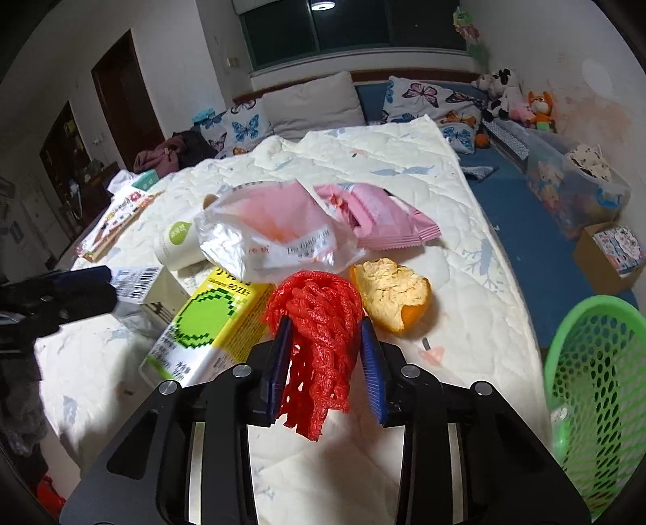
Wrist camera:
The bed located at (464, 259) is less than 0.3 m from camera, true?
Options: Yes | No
Yes
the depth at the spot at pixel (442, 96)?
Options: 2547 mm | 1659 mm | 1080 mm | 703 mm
1080 mm
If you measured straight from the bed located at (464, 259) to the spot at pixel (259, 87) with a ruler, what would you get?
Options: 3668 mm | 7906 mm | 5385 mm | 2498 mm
2498 mm
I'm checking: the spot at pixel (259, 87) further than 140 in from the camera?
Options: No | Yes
No
